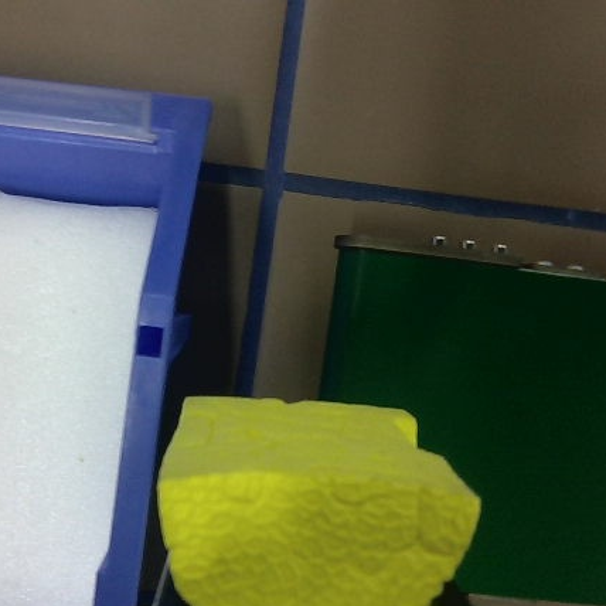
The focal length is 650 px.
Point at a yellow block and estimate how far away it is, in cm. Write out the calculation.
Location: (313, 552)
Opposite edges: (163, 538), (472, 538)
Apparent span = 472 - 163 = 309 px
Actual span ≈ 6.1 cm
Distance from the camera = focal length × actual span / apparent span = 650 × 6.1 / 309 = 12.8 cm
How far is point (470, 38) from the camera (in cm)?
34.9
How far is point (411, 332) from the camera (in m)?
0.290
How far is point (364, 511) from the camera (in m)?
0.131
